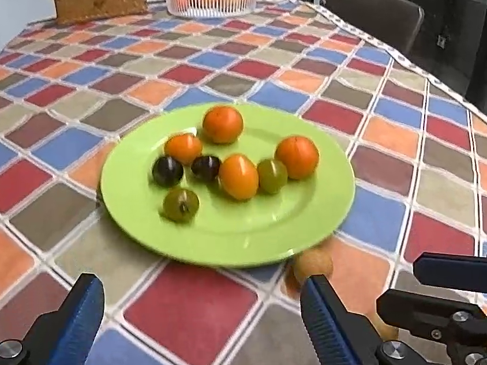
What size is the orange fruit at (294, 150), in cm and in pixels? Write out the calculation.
Physical size ≈ 3.8 cm
Edge pixels: (285, 138), (311, 173)
Size in pixels = √((311 − 285)² + (173 − 138)²) = 44 px
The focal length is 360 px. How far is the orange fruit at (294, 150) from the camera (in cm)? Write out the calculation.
Depth = focal length × physical size / size in pixels = 360 × 3.8 / 44 = 31.1 cm
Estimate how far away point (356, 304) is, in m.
0.217
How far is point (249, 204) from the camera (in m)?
0.290
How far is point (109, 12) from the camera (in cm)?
85.6
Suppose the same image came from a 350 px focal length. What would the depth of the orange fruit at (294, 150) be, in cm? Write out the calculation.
Depth = focal length × physical size / size in pixels = 350 × 3.8 / 44 = 30.2 cm
